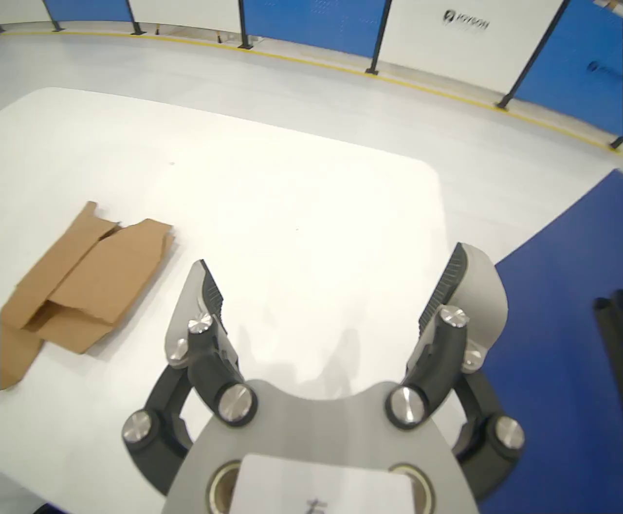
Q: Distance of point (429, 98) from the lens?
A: Somewhere near 1.906 metres.
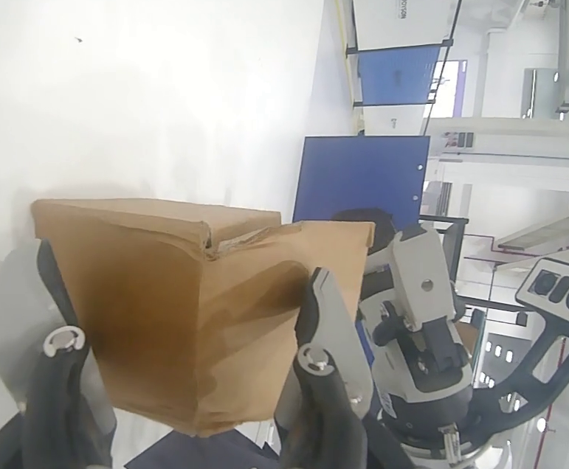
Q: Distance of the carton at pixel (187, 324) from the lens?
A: Somewhere near 0.100 metres.
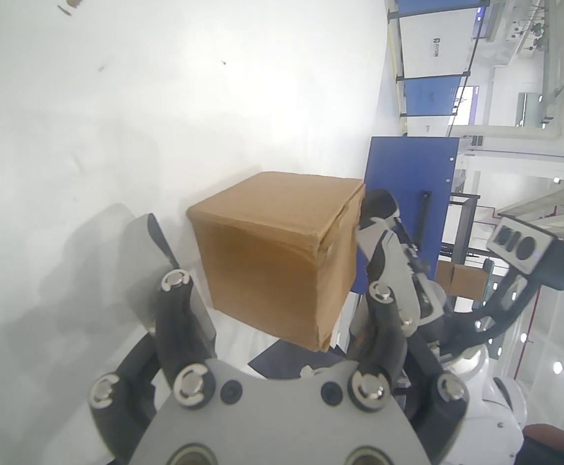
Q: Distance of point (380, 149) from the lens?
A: Somewhere near 0.554 metres.
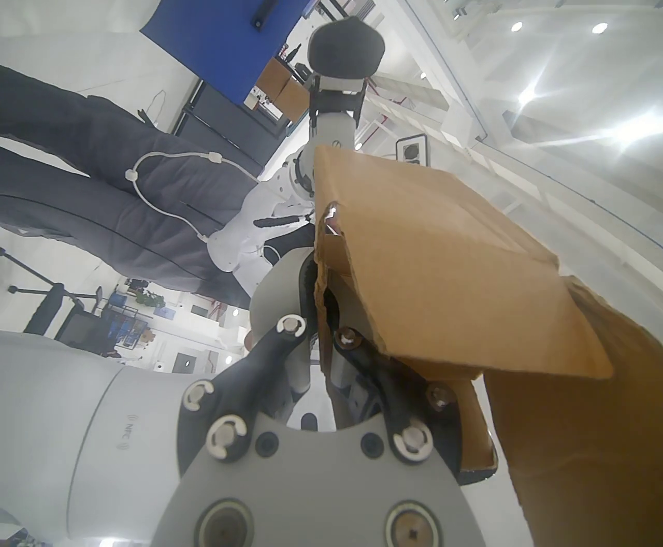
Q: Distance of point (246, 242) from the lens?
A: Somewhere near 0.453 metres.
